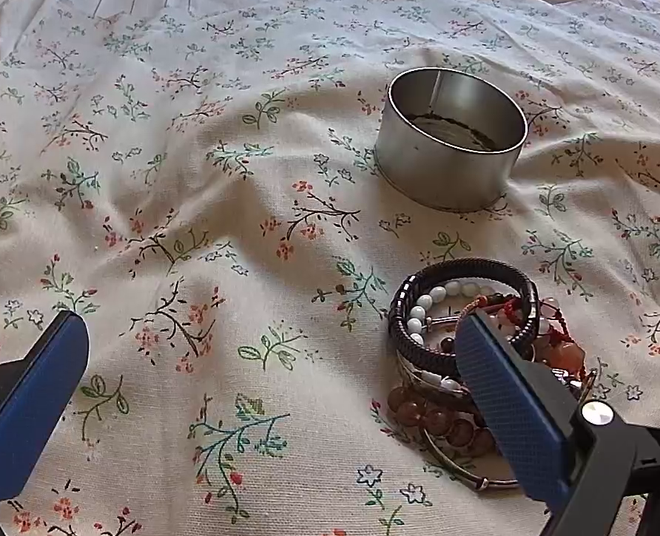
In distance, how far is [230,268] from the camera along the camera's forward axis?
23.3 cm

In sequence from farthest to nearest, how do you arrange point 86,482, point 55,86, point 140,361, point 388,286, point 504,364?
point 55,86 → point 388,286 → point 140,361 → point 86,482 → point 504,364

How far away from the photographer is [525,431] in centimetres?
8.2

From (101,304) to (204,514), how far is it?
0.472 feet

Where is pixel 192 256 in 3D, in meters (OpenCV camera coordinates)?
(-0.080, -0.005, 0.258)

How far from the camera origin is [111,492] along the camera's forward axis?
6.19 inches

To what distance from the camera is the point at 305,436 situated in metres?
0.16

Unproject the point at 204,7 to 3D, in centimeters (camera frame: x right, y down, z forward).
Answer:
(-16.7, -35.5, 53.4)

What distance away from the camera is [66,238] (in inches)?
10.02

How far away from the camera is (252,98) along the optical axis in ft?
1.04

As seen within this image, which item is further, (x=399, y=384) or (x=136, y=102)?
(x=136, y=102)

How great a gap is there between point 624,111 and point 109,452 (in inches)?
17.06

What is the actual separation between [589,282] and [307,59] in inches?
12.07

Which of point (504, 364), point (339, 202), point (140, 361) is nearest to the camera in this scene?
point (504, 364)

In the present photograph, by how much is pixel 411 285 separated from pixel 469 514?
0.12 metres

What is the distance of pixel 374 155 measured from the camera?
0.31 m

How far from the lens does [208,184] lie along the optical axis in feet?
0.91

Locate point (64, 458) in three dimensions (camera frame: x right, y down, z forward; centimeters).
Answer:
(-10.7, 8.7, 15.9)

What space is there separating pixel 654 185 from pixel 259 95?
31.5 cm

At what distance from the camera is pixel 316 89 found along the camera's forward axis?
327mm

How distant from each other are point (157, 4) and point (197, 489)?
611 millimetres

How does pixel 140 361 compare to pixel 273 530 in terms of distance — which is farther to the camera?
pixel 140 361

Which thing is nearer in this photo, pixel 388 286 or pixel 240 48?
pixel 388 286
